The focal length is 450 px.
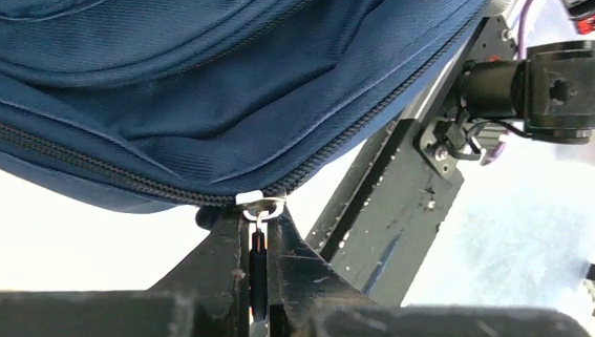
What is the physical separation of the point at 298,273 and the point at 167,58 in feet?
0.355

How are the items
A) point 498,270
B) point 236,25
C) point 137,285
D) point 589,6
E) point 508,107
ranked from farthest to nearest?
1. point 498,270
2. point 508,107
3. point 137,285
4. point 589,6
5. point 236,25

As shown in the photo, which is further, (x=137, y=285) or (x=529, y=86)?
(x=529, y=86)

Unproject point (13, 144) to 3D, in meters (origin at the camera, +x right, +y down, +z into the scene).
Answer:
(-0.090, -0.008, 0.135)

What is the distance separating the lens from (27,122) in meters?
0.135

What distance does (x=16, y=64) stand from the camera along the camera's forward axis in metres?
0.167

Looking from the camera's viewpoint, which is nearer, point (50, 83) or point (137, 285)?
point (50, 83)

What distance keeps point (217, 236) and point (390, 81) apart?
0.073m

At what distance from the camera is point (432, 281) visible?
1.707 ft

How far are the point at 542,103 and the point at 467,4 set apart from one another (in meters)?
0.322

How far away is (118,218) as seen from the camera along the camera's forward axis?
0.293 meters

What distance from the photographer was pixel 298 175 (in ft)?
0.436

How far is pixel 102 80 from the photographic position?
16.6 cm

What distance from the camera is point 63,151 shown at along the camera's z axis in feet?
0.433

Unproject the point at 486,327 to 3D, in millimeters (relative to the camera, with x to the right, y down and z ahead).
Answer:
(13, 11, 34)

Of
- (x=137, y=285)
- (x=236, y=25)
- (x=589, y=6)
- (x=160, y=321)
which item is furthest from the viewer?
(x=137, y=285)

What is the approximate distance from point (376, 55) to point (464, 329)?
4.67 inches

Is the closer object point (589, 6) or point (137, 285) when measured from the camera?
point (589, 6)

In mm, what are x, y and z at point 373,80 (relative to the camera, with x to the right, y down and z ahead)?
(23, -27, 141)

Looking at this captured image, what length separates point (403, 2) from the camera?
14.2 cm

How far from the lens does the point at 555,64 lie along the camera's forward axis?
1.340ft

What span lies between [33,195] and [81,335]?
26.9 centimetres

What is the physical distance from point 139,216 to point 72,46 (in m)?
0.157
